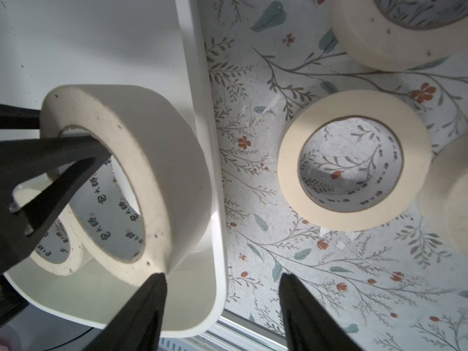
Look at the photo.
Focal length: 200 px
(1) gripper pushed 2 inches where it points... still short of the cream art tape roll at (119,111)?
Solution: No
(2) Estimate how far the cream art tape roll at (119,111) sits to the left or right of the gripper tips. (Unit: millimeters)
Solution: About 52 millimeters left.
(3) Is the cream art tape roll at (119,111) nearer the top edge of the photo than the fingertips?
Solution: Yes.
